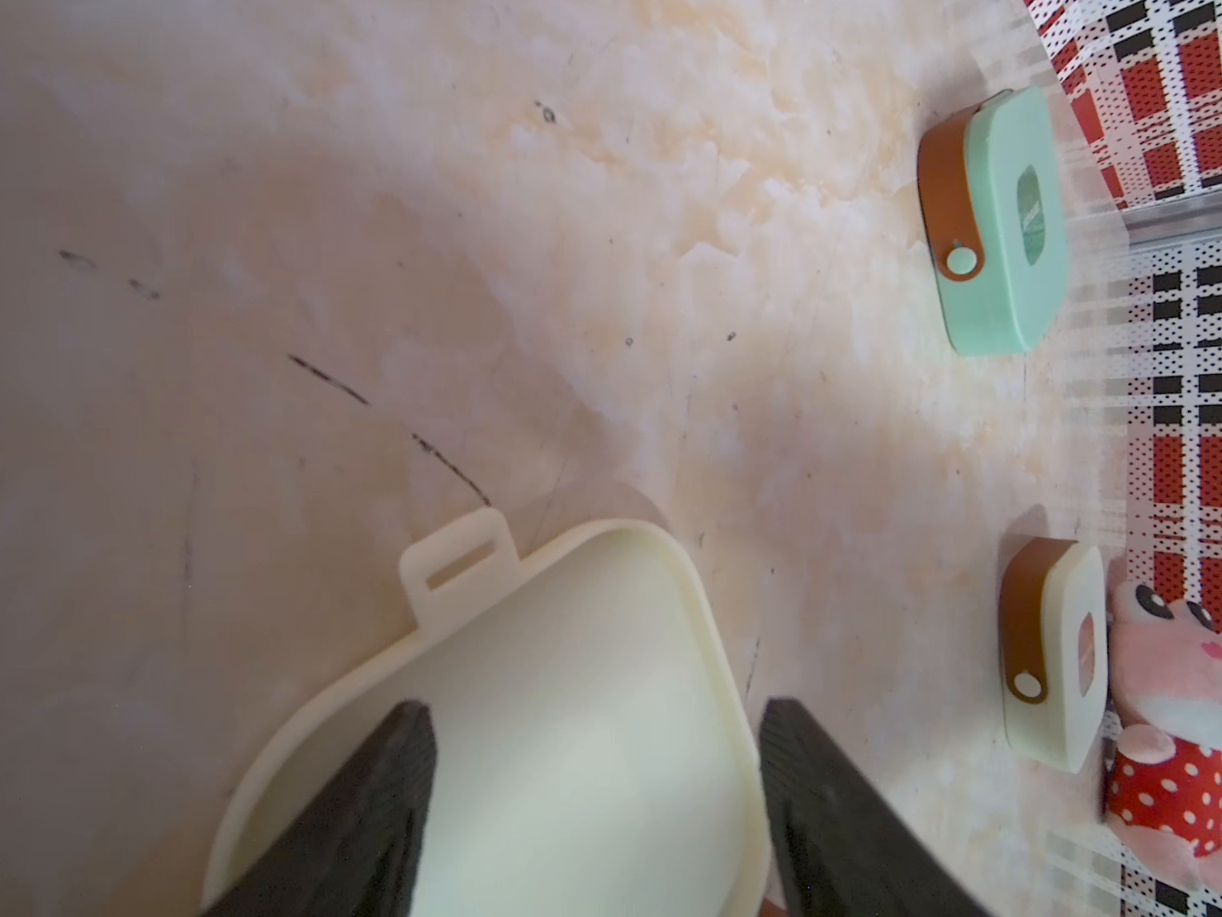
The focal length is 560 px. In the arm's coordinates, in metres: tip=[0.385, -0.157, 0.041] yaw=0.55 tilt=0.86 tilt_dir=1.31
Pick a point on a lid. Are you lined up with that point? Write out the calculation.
Lid: at (594, 808)
Spot straight below the gripper: (517, 687)
Gap right in the image ≈ 0.020 m
Gap up in the image ≈ -0.029 m
Image right, in the arm's axes = (cos(yaw), sin(yaw)) = (cos(0.55), sin(0.55)) = (0.853, 0.523)
Image up, in the arm's axes = (-sin(yaw), cos(yaw)) = (-0.523, 0.853)
Move = gap right × image right + gap up × image up = 0.020 × (0.853, 0.523) + (-0.029) × (-0.523, 0.853) = (0.032, -0.014) m
Target = tip + move = (0.385, -0.157) + (0.032, -0.014) = (0.417, -0.171) m
Length of the move = √(0.032² + (-0.014)²) = 0.035 m
Lined up (within 0.02 m)? 0.035 ≥ 0.02, so no
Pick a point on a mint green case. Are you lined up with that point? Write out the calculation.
Mint green case: at (1001, 309)
Spot straight below the gripper: (517, 687)
Gap right in the image ≈ 0.229 m
Gap up in the image ≈ 0.104 m
Image right, in the arm's axes = (cos(yaw), sin(yaw)) = (cos(0.55), sin(0.55)) = (0.853, 0.523)
Image up, in the arm's axes = (-sin(yaw), cos(yaw)) = (-0.523, 0.853)
Move = gap right × image right + gap up × image up = 0.229 × (0.853, 0.523) + 0.104 × (-0.523, 0.853) = (0.141, 0.208) m
Target = tip + move = (0.385, -0.157) + (0.141, 0.208) = (0.526, 0.051) m
Length of the move = √(0.141² + 0.208²) = 0.251 m
Lined up (within 0.02 m)? 0.251 ≥ 0.02, so no
